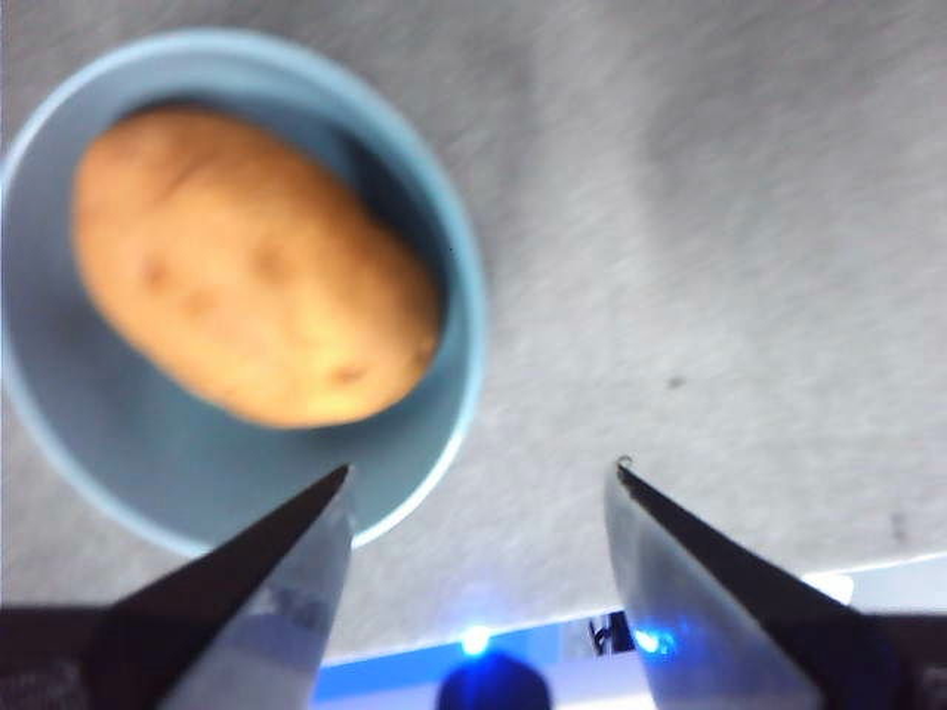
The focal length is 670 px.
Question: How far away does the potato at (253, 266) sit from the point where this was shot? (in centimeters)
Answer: 14.6

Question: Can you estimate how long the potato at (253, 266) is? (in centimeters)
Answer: 9.2

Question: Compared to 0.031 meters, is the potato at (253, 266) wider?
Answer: yes

